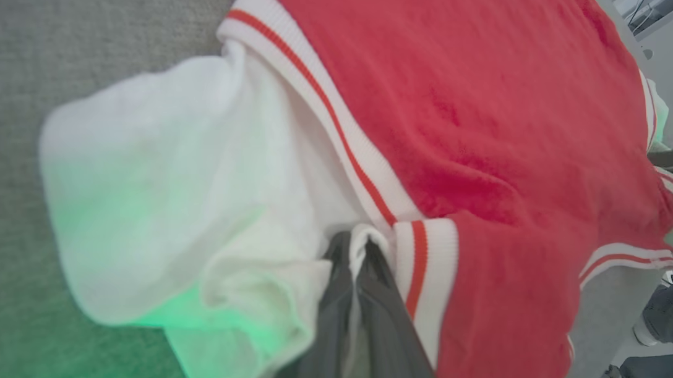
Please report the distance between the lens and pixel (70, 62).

about 78mm

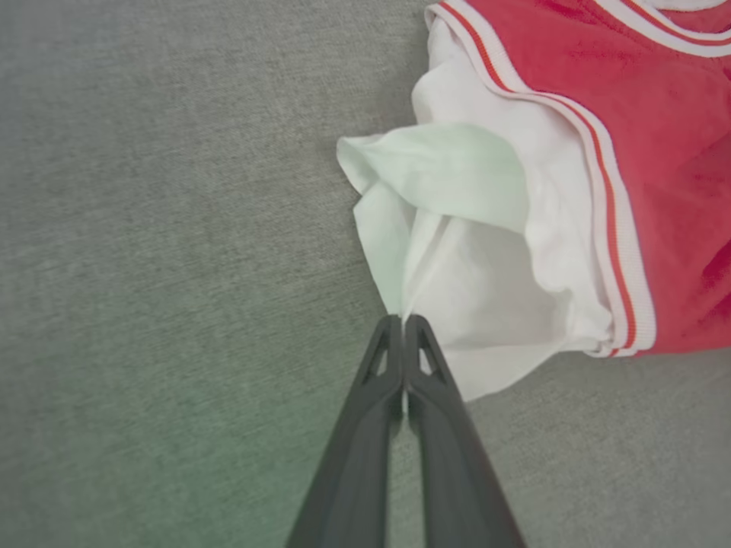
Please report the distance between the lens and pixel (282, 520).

about 120mm

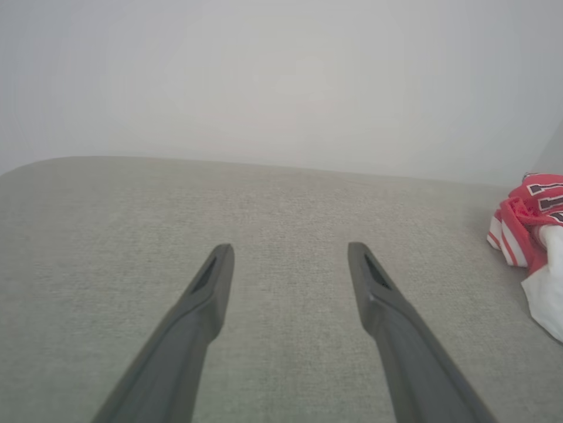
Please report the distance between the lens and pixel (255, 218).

about 301mm

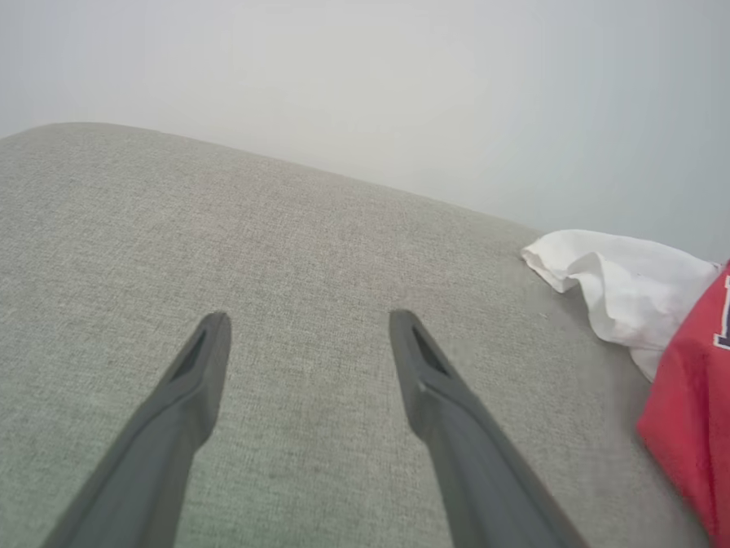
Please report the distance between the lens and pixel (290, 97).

about 527mm

